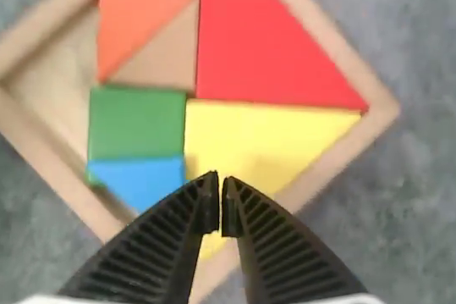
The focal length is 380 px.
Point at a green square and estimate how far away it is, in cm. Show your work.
Position in the image: (137, 121)
Edges: (89, 123), (183, 127)
Size in pixels = √((183 - 89)² + (127 - 123)²) = 94 px
Actual size ≈ 3.5 cm
Distance from the camera = focal length · actual size / size in pixels = 380 · 3.5 / 94 = 14.1 cm
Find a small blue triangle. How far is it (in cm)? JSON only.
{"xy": [139, 176], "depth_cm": 14.6}
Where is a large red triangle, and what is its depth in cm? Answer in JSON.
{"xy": [256, 41], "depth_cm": 14.8}
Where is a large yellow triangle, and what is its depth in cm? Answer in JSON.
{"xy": [266, 134], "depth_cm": 15.2}
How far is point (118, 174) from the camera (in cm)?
14.5
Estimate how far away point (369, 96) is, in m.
0.154
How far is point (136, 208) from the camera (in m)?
0.146
